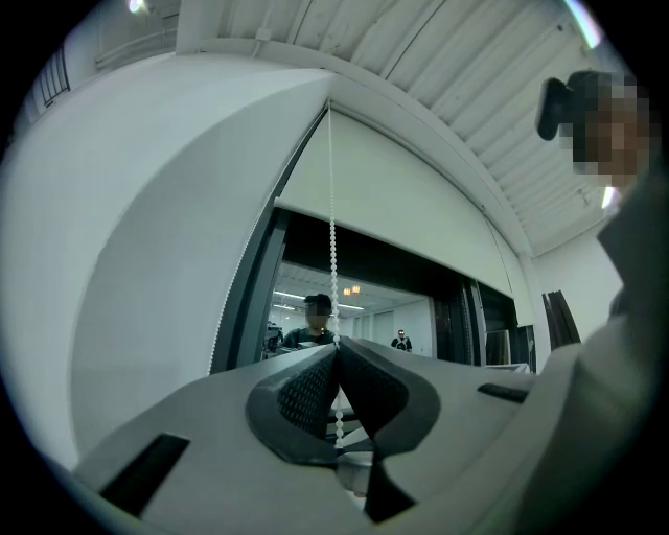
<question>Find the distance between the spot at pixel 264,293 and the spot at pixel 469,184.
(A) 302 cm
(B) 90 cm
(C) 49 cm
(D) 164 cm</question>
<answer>D</answer>
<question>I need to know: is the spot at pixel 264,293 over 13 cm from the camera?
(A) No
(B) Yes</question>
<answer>B</answer>
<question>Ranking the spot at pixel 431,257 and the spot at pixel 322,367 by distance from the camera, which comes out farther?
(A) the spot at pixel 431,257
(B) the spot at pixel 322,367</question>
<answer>A</answer>
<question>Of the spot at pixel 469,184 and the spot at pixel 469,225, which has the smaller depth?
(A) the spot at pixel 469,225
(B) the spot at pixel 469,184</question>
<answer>A</answer>
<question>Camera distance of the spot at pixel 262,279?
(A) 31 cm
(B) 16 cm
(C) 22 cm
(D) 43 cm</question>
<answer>A</answer>
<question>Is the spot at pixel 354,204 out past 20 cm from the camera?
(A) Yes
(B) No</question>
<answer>A</answer>
